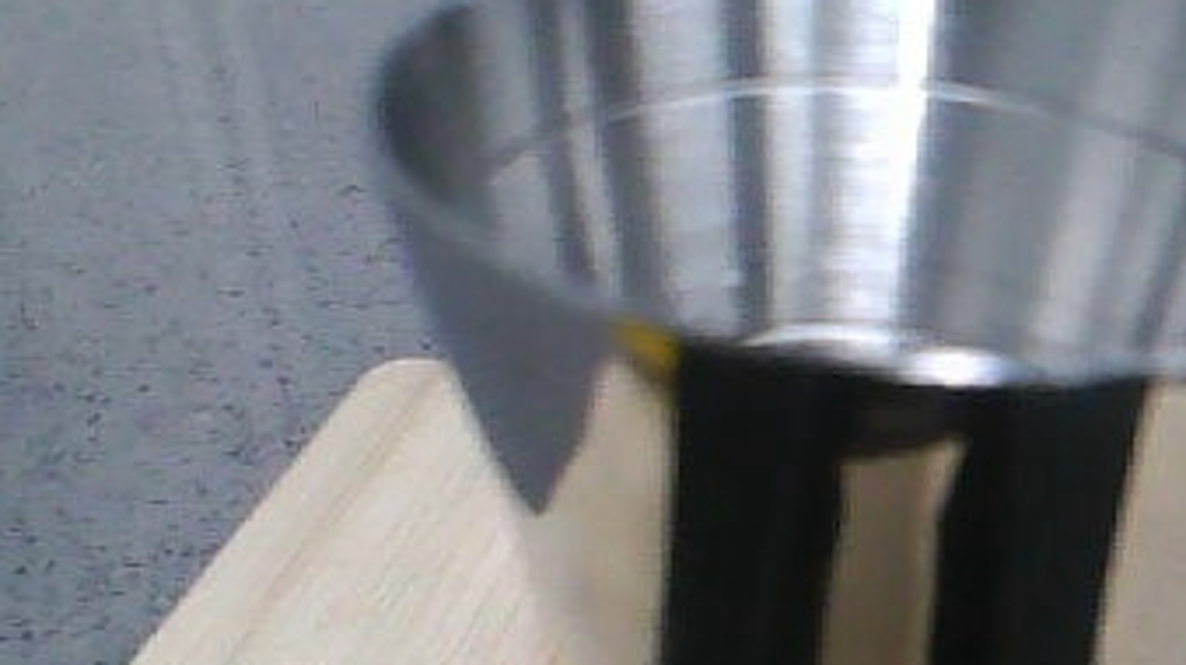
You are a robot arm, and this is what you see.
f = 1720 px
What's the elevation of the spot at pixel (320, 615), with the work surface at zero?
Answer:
19mm.
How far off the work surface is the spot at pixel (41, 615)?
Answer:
0mm.
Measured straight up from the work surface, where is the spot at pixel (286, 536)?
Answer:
19mm.
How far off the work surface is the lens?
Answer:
202mm.
